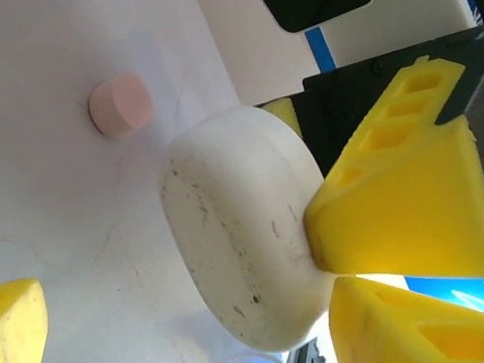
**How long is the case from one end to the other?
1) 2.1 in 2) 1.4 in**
1

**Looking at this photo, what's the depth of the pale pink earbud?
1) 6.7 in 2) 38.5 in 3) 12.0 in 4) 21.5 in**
3

